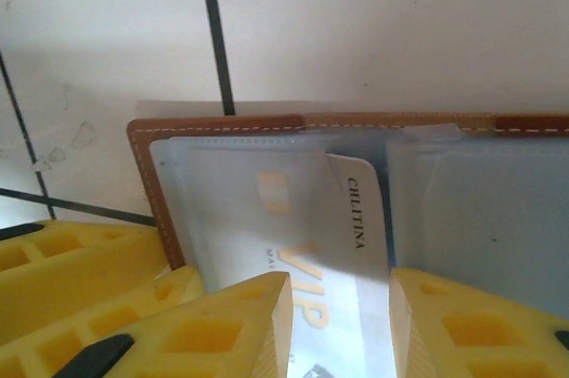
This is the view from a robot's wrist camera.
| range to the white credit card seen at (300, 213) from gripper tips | 0.020 m |
